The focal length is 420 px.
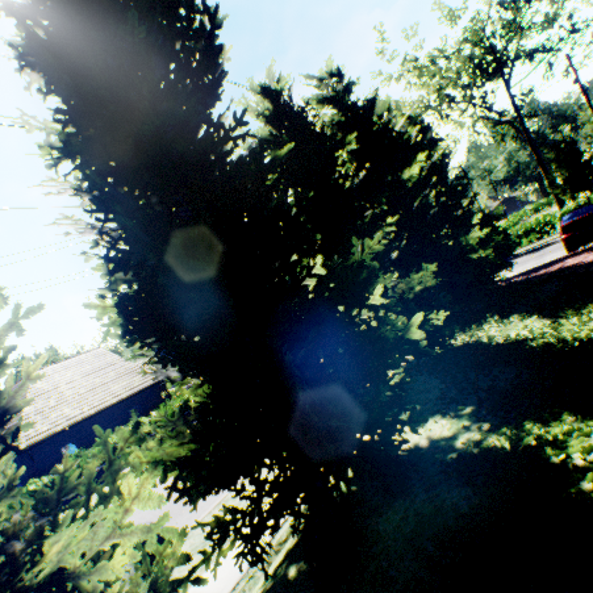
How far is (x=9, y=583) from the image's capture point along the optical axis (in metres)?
2.73

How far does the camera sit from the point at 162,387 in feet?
98.5

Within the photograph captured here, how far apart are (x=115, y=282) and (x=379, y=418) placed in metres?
4.98

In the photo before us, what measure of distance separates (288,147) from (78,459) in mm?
5402

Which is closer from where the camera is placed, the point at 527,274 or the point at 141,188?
the point at 141,188

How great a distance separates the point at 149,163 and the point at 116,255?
1.54 meters

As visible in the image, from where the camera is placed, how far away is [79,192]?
609 centimetres

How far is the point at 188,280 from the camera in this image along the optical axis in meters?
6.26

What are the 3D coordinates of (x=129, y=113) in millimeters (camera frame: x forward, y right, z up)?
(6032, -2422, 2621)

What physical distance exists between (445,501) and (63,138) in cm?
764

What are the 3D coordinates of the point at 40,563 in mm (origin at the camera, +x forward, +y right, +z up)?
(2527, -1712, -1785)

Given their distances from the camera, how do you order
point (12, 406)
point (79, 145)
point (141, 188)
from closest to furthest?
point (12, 406) < point (79, 145) < point (141, 188)

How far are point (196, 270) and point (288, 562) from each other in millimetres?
4938

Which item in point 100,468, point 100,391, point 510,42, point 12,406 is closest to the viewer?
point 12,406

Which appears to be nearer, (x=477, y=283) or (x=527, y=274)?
(x=477, y=283)

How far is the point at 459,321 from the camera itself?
14.1 m

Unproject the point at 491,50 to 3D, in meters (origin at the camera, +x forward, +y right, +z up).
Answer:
(37.45, 15.43, 19.68)

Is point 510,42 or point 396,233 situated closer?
point 396,233

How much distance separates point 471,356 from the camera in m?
10.6

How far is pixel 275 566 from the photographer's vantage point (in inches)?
269

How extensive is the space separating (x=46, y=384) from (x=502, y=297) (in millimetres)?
26741

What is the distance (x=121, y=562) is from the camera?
113 inches

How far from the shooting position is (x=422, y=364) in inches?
466
